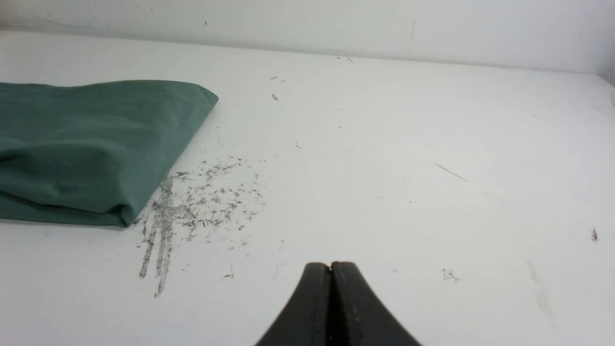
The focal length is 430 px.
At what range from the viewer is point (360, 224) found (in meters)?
0.38

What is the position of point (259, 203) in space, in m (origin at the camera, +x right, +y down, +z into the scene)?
(-0.051, 0.020, 0.392)

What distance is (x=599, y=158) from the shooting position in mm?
521

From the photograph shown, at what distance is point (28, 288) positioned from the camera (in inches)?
11.57

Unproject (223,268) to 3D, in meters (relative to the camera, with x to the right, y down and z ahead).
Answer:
(-0.069, 0.065, 0.324)

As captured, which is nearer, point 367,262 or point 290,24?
point 367,262

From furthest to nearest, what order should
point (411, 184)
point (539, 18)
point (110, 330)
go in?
1. point (539, 18)
2. point (411, 184)
3. point (110, 330)

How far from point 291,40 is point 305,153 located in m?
0.36

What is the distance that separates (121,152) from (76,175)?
0.04 metres

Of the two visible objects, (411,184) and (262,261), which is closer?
(262,261)

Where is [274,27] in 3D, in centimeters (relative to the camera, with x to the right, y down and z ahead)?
(-7.2, -26.2, 74.7)

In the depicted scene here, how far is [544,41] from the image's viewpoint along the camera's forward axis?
0.75 m

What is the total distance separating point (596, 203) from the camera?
17.28 inches

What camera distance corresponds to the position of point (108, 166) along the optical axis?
357 millimetres

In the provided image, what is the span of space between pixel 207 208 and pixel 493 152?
335 mm

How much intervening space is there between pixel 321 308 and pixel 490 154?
46.3 cm

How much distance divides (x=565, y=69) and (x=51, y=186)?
2.656ft

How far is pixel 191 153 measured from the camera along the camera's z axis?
45.3cm

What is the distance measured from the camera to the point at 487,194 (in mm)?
435

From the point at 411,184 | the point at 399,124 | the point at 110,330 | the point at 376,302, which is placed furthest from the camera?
the point at 399,124

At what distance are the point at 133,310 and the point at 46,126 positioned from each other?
23.8 centimetres

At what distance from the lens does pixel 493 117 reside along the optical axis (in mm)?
596
